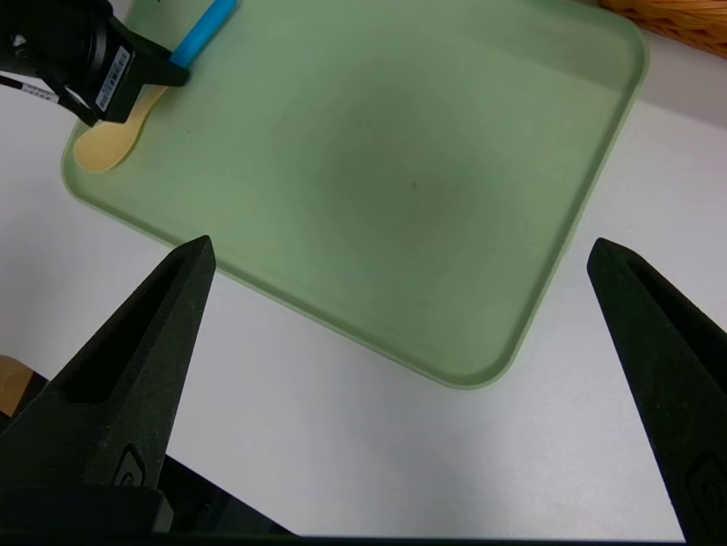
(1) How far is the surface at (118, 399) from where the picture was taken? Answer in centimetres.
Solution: Somewhere near 7.3 centimetres.
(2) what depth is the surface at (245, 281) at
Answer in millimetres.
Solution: I'd estimate 362 millimetres.
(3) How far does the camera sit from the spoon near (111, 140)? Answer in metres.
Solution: The depth is 0.389 metres.
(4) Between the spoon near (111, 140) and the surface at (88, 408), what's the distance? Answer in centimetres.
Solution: roughly 37.8 centimetres
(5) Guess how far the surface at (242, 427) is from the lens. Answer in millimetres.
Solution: The camera is 354 millimetres from the surface at (242, 427).
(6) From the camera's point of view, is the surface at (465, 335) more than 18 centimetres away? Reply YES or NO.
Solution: YES.
